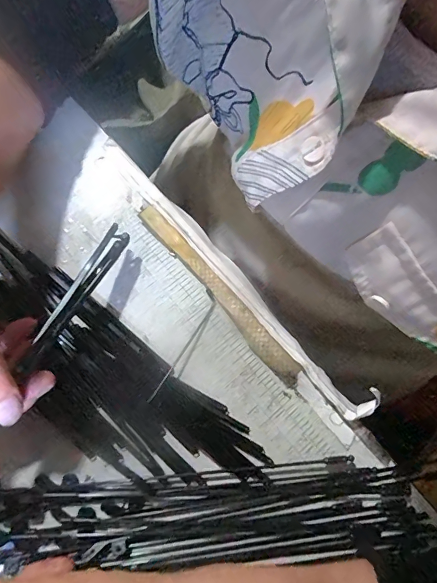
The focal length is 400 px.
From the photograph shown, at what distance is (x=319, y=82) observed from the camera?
0.20 m

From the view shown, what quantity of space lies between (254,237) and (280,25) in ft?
0.55

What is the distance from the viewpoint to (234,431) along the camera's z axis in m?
0.23

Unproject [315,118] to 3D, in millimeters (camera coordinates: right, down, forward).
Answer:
(49, -87, 201)

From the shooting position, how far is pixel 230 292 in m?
0.25

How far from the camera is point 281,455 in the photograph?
0.23m

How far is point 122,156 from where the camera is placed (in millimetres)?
275

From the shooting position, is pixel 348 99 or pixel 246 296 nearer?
pixel 348 99

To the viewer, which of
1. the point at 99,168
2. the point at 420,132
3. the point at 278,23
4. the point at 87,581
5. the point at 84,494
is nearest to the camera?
the point at 87,581

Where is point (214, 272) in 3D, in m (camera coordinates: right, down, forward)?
(-0.002, -0.012, 0.253)

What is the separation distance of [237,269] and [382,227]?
0.299 feet

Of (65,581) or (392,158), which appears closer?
(65,581)

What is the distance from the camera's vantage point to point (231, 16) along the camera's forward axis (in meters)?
0.21

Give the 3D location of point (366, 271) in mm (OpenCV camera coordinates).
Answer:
(85, -11, 230)

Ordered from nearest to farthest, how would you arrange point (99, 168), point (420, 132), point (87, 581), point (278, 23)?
point (87, 581) < point (420, 132) < point (278, 23) < point (99, 168)

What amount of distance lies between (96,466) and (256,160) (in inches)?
7.65

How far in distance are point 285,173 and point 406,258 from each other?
3.02 inches

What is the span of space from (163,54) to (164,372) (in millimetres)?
204

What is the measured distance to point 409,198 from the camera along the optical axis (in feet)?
0.64

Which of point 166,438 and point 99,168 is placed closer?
point 166,438

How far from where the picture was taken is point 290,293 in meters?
0.33

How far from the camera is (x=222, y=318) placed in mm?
249

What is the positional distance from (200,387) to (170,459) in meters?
0.04
